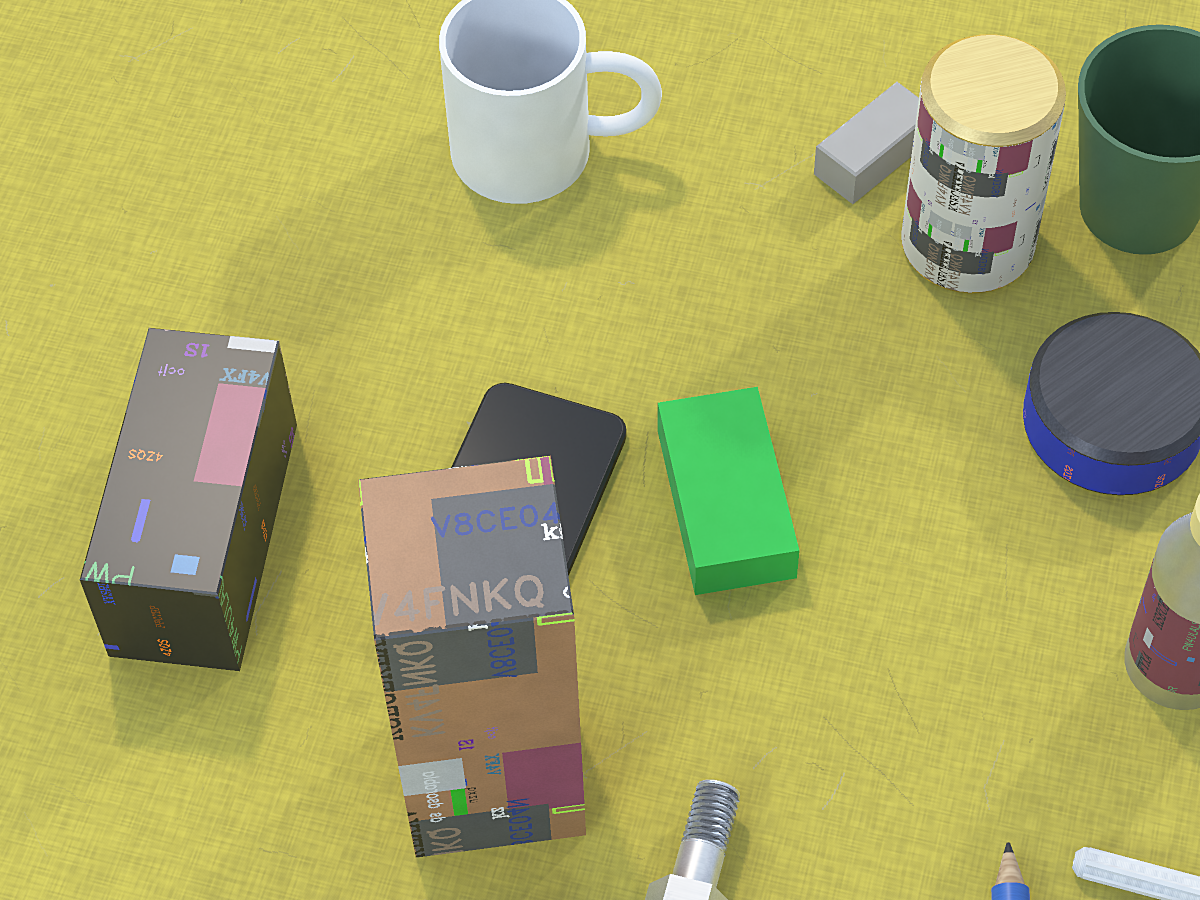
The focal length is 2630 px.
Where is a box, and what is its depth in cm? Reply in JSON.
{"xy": [477, 652], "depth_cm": 98.5}
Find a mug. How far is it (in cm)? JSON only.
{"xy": [535, 122], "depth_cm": 127.1}
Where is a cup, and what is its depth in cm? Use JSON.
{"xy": [1148, 118], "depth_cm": 130.3}
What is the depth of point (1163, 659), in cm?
113.6
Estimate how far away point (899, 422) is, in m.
1.249
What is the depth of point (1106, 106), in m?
1.289
